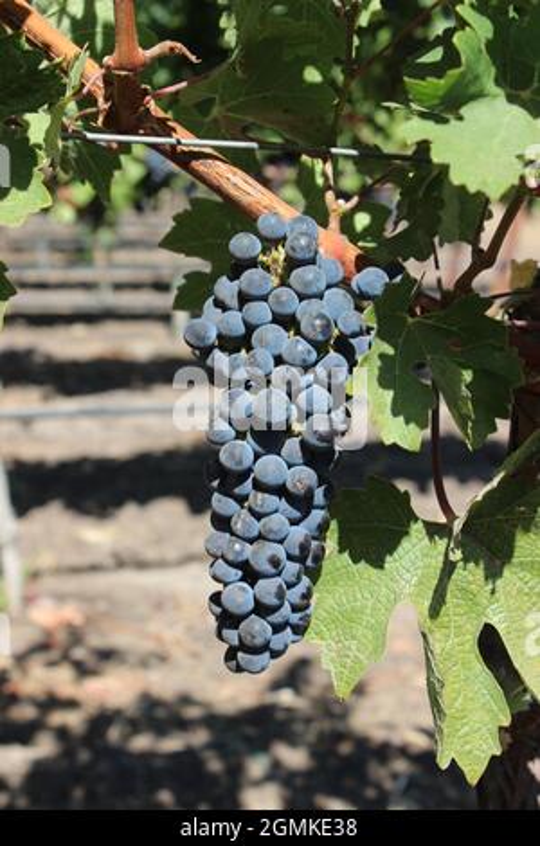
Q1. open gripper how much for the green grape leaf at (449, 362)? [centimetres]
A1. 6.2 centimetres.

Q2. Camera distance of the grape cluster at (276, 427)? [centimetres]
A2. 67.2 centimetres.

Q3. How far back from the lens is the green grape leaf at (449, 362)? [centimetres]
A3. 68.9 centimetres.

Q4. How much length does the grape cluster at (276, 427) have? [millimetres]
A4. 177 millimetres.

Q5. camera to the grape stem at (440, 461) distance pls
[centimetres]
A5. 77.8 centimetres.

